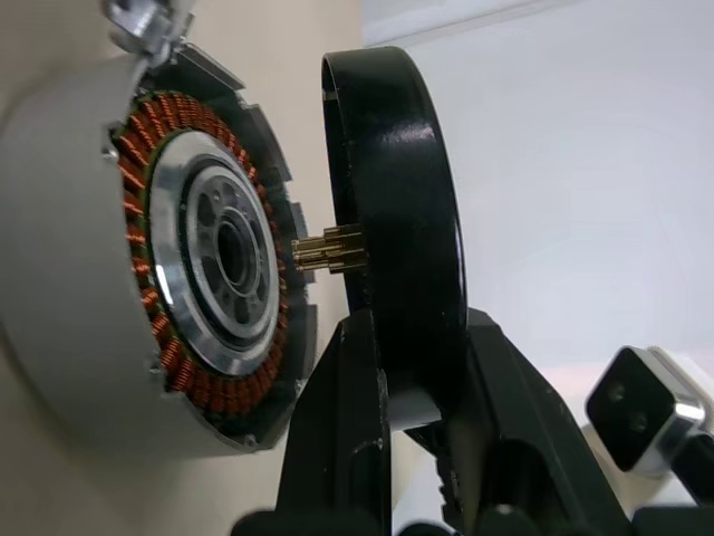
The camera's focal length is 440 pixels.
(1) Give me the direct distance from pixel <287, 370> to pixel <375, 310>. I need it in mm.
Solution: Somewhere around 93 millimeters.
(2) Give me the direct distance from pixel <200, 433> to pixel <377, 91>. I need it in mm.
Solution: Somewhere around 80 millimeters.
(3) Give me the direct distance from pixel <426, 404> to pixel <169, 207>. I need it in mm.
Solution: Somewhere around 73 millimeters.
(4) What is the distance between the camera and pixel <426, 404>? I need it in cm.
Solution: It's about 7.9 centimeters away.
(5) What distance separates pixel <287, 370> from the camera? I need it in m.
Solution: 0.155 meters, roughly.
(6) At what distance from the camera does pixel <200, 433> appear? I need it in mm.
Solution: Looks like 96 millimeters.
